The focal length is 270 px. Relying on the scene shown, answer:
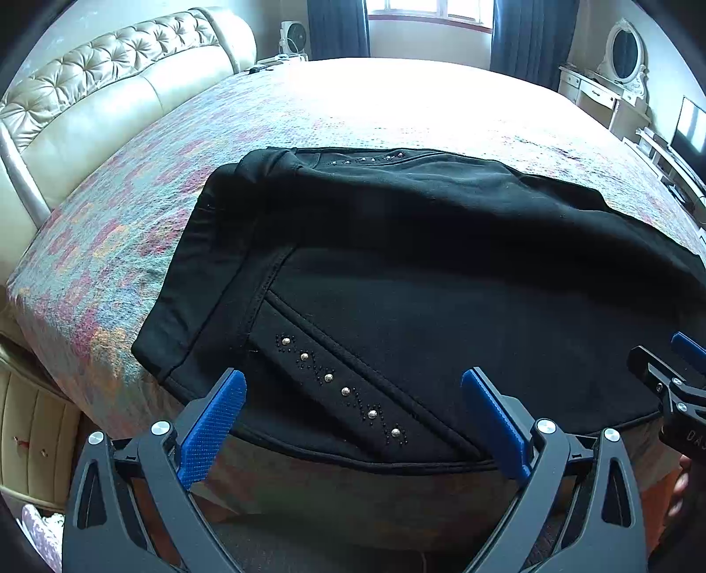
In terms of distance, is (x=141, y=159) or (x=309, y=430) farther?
(x=141, y=159)

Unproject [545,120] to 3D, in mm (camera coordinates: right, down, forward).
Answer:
(505, -463, 457)

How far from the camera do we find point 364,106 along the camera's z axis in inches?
18.07

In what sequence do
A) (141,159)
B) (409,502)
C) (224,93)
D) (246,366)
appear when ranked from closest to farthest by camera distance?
1. (409,502)
2. (246,366)
3. (141,159)
4. (224,93)

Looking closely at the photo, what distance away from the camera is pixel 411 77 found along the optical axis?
2.104 feet

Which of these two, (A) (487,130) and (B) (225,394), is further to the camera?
(A) (487,130)

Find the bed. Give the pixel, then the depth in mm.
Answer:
(397, 105), 456 mm

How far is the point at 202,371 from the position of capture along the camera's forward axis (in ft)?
0.533

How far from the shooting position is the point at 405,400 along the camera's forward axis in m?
0.143

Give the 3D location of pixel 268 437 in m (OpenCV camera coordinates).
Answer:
(-0.049, 0.083, 0.138)

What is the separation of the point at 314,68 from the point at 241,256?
3.833 feet

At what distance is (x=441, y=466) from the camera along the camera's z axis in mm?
121

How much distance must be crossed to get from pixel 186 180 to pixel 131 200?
12.7 cm

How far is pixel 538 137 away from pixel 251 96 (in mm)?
809

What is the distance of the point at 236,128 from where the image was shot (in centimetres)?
44.6

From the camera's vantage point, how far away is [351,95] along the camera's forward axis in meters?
0.520

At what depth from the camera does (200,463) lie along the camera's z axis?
6.2 cm

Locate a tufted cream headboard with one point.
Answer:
[110,88]

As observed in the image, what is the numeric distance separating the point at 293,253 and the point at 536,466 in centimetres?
21.1
